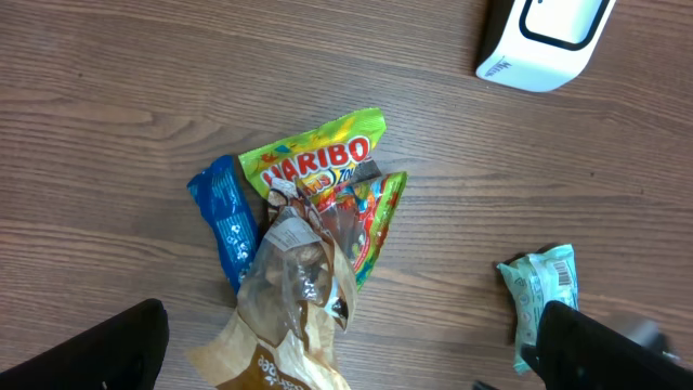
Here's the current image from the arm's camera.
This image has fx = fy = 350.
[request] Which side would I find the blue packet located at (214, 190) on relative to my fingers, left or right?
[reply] left
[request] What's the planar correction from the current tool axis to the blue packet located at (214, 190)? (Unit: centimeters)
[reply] left: 11.4 centimeters and down: 5.6 centimeters
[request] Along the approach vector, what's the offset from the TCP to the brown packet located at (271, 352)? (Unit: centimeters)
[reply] 11.9 centimeters
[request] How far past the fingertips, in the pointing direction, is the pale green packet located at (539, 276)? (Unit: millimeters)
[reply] 216 millimeters
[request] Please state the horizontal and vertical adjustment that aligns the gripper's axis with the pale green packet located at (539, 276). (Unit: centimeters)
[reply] right: 19.7 centimeters and down: 16.0 centimeters
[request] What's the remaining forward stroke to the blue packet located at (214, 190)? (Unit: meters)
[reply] 0.203 meters
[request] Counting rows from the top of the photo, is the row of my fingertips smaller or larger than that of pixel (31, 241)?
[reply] larger
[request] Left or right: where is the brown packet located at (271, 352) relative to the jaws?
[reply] left
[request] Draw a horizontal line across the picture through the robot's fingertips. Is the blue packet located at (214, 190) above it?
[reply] yes
